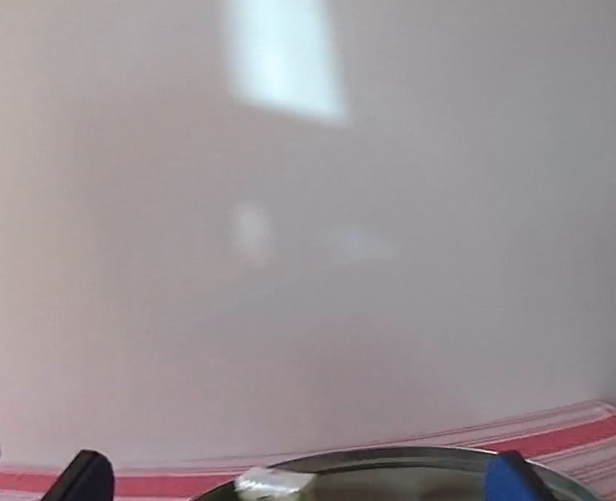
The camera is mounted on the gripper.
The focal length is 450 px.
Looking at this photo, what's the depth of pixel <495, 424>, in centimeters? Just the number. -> 50.0
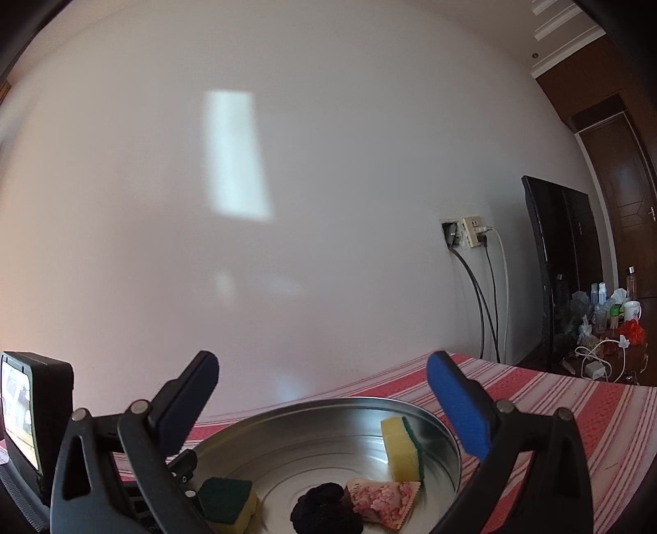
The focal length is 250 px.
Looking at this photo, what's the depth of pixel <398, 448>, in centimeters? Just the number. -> 18.1
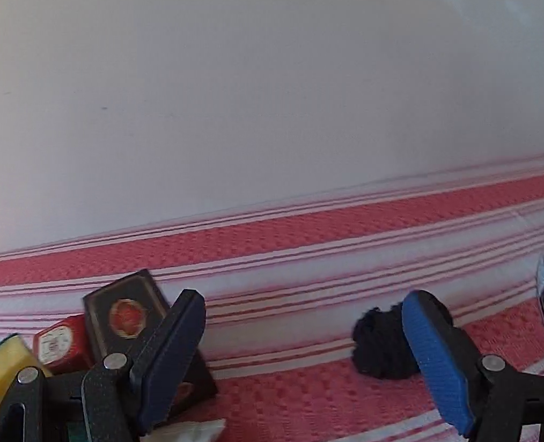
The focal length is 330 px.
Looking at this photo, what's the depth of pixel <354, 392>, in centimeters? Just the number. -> 18.1
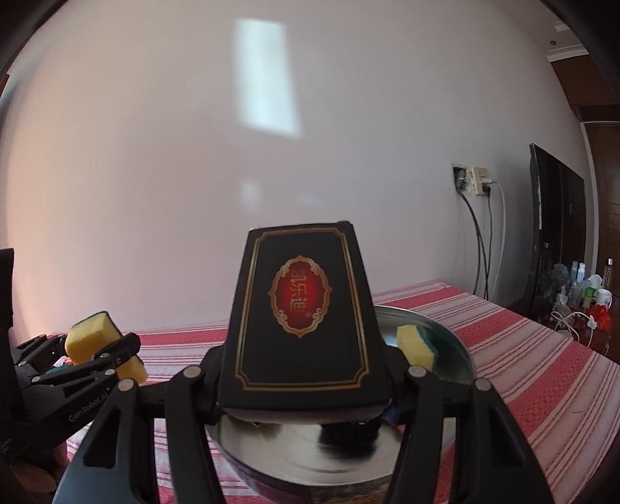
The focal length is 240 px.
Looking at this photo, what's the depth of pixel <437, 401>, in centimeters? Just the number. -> 6.0
